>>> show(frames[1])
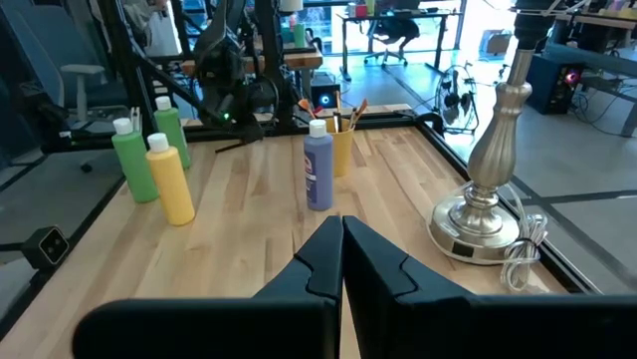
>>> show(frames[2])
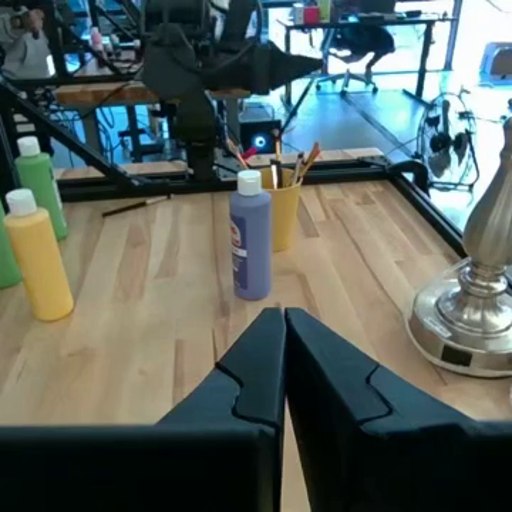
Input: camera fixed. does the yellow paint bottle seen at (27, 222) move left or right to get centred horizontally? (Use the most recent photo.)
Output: right
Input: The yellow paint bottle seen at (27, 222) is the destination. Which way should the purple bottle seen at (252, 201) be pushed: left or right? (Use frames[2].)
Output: left
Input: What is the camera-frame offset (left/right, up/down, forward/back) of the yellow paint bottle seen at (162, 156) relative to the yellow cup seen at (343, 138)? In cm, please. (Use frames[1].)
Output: left: 29.3, down: 4.5, back: 13.8
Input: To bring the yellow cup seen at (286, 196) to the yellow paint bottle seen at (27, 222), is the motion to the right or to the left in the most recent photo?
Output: left
